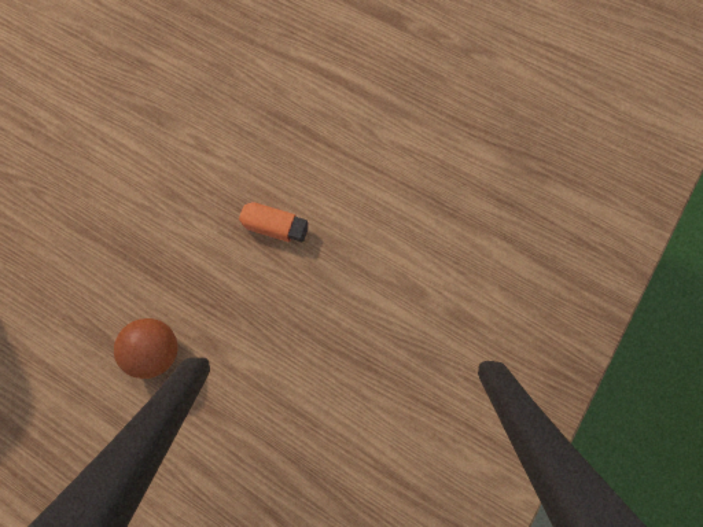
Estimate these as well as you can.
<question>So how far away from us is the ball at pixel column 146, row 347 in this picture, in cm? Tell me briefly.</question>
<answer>About 35.9 cm from the camera.</answer>
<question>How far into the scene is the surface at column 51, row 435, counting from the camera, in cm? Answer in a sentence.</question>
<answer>I'd say 38.6 cm.</answer>
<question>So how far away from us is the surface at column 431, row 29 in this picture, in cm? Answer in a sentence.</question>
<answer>The camera is 46.8 cm from the surface at column 431, row 29.</answer>
